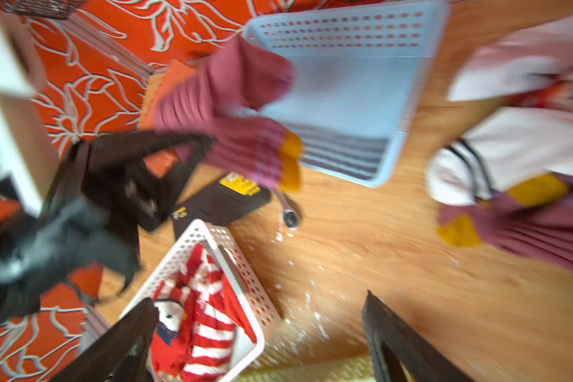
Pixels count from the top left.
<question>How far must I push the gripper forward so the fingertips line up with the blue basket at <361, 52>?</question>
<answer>About 0.336 meters.</answer>
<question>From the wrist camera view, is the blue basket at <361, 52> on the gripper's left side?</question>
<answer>No.</answer>
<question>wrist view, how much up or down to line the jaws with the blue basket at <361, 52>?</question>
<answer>0.114 meters up.</answer>
